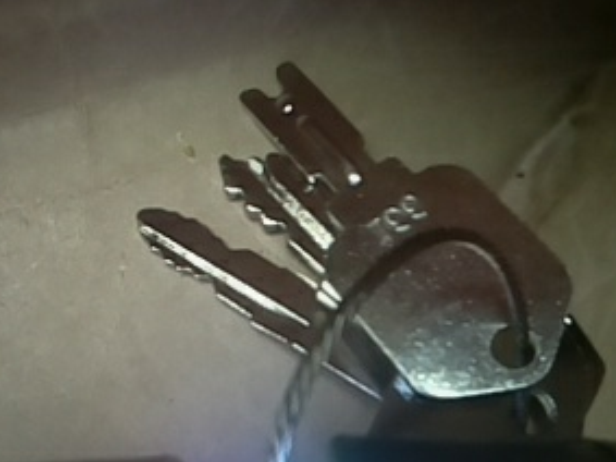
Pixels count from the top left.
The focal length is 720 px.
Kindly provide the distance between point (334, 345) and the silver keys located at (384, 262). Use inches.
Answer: 0.5 in
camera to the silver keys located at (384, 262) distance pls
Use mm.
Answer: 96 mm
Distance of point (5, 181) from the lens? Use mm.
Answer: 93 mm
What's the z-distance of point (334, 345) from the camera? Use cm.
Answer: 9.4 cm
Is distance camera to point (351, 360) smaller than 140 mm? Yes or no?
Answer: Yes
